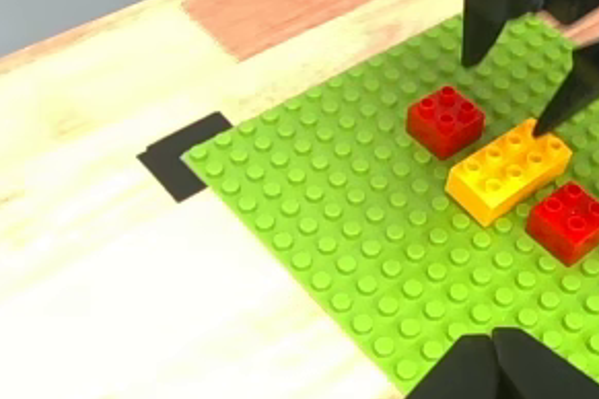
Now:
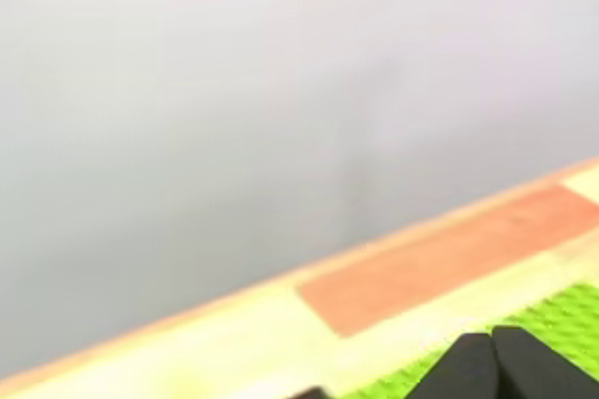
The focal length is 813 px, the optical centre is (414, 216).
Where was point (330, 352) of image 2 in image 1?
[226, 76]
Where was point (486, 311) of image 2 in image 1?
[399, 30]
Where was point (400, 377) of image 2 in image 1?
[305, 102]
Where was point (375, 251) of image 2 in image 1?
out of view
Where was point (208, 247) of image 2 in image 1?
out of view
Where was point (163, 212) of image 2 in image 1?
out of view
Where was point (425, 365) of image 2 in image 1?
[331, 88]
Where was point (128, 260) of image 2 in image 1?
out of view
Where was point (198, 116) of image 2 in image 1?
out of view
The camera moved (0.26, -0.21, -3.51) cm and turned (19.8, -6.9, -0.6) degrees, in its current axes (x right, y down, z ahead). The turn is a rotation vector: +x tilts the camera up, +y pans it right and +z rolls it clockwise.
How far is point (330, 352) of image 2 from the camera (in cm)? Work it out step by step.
Same point in image 1: (226, 76)
Lens distortion: small
With the camera's turn undone = (226, 76) rotated by (-19.8, 6.9, 0.6) degrees = (328, 359)
Disparity in y = 359 - 352 = 7 px, too small to triangulate
Depth: about 53.8 cm
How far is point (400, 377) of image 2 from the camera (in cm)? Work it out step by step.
Same point in image 1: (305, 102)
Lens distortion: small
With the camera's turn undone = (305, 102) rotated by (-19.8, 6.9, 0.6) degrees = (404, 386)
Disparity in y = 386 - 377 = 9 px, too small to triangulate
Depth: about 51.5 cm
